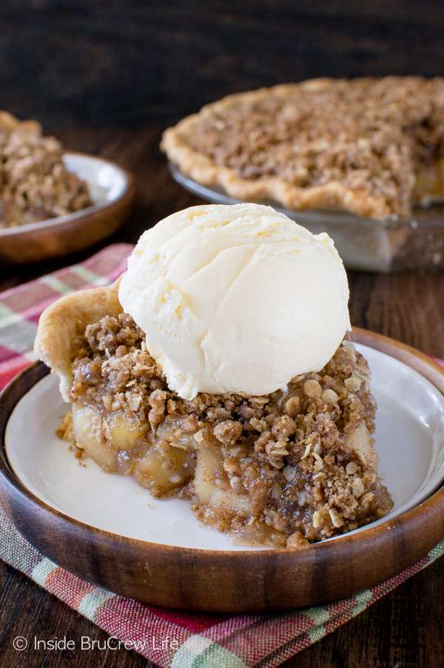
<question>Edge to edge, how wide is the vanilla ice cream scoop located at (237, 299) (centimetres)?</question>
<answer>Approximately 7.0 centimetres</answer>
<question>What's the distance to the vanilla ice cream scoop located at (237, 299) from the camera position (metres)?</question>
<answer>Approximately 0.394 metres</answer>
